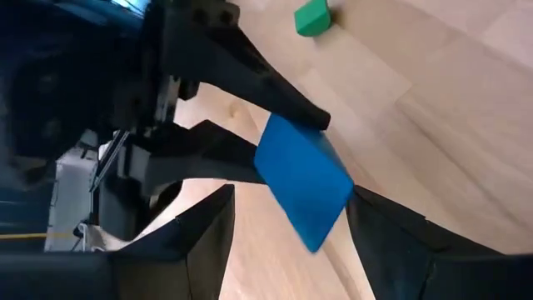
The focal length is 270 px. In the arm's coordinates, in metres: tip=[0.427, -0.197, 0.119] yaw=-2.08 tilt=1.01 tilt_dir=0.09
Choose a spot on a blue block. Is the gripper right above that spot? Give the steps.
Blue block: pixel (298, 165)
Going straight down, the gripper lands at: (293, 199)
Gap right in the image ≈ 0.005 m
Gap up in the image ≈ 0.013 m
Image right, in the arm's axes = (cos(yaw), sin(yaw)) = (cos(-2.08), sin(-2.08)) = (-0.487, -0.873)
Image up, in the arm's axes = (-sin(yaw), cos(yaw)) = (0.873, -0.487)
Move = gap right × image right + gap up × image up = 0.005 × (-0.487, -0.873) + 0.013 × (0.873, -0.487) = (0.009, -0.011) m
New position = tip + move = (0.427, -0.197) + (0.009, -0.011) = (0.436, -0.208) m
Length of the move = √(0.009² + (-0.011)²) = 0.014 m
Lined up (within 0.02 m)? 0.014 < 0.02, so yes
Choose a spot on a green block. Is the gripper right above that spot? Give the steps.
Green block: pixel (311, 16)
Going straight down, the gripper lands at: (293, 199)
Gap right in the image ≈ -0.033 m (measured in the arm's xy plane; from this camera angle, the point appears right of the landing spot)
Gap up in the image ≈ 0.214 m
Image right, in the arm's axes = (cos(yaw), sin(yaw)) = (cos(-2.08), sin(-2.08)) = (-0.487, -0.873)
Image up, in the arm's axes = (-sin(yaw), cos(yaw)) = (0.873, -0.487)
Move = gap right × image right + gap up × image up = -0.033 × (-0.487, -0.873) + 0.214 × (0.873, -0.487) = (0.203, -0.075) m
New position = tip + move = (0.427, -0.197) + (0.203, -0.075) = (0.630, -0.272) m
Length of the move = √(0.203² + (-0.075)²) = 0.216 m
Lined up (within 0.02 m)? 0.216 ≥ 0.02, so no
